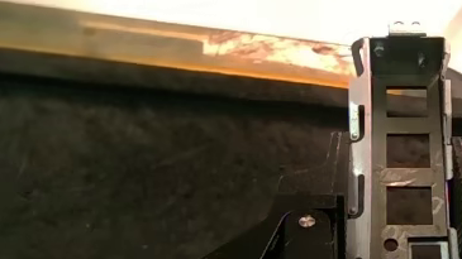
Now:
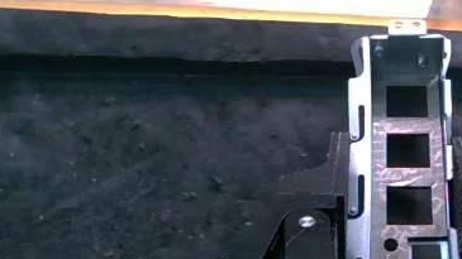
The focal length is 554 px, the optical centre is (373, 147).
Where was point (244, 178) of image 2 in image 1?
[255, 159]
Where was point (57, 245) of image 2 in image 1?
[162, 180]
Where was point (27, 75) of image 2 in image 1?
[146, 98]
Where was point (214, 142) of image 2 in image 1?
[241, 140]
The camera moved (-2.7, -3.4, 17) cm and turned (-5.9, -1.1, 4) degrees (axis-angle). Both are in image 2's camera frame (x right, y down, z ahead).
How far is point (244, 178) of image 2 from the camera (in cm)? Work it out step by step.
Same point in image 1: (255, 159)
Lens distortion: small
Corrected for the turn = (255, 159) rotated by (5.9, 1.1, -4) degrees = (265, 110)
Shift in y = 110 - 178 = -68 px
Pixels from centre = 110 - 147 = -37 px
Depth = (focal length × move down - pixels from centre × move ahead) / shift = (554 × (-3.4) - (-37) × 17) / (-68) = (-1883.6 - (-629)) / (-68) = -1254.6 / (-68) = 18.4 cm
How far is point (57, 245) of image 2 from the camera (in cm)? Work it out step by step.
Same point in image 1: (162, 180)
Lens distortion: small
Corrected for the turn = (162, 180) rotated by (5.9, 1.1, -4) degrees = (175, 137)
Shift in x = 175 - 57 = 118 px
Pixels from centre = 175 - 373 = -198 px
Depth = (focal length × move right - pixels from centre × move ahead) / shift = (554 × (-2.7) - (-198) × 17) / 118 = (-1495.8 - (-3366)) / 118 = 1870.2 / 118 = 15.8 cm
